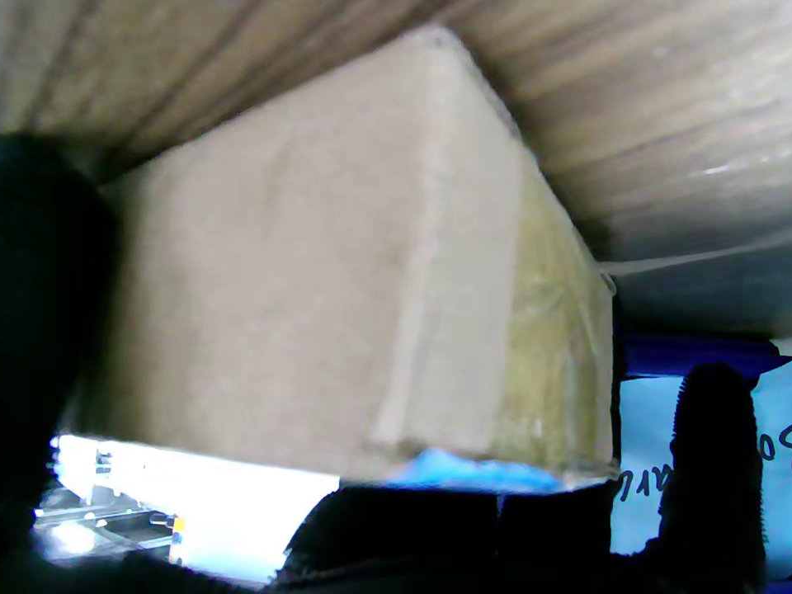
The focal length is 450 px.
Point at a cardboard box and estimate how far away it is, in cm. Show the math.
Location: (322, 289)
Endpoints: (343, 477), (356, 59)
Apparent size = sqrt((356 - 343)^2 + (477 - 59)^2) = 418 px
True size: about 4.3 cm
Distance = focal length * true size / apparent size = 450 * 4.3 / 418 = 4.6 cm
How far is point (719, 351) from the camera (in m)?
0.206
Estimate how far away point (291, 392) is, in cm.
4.7
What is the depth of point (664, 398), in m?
0.203
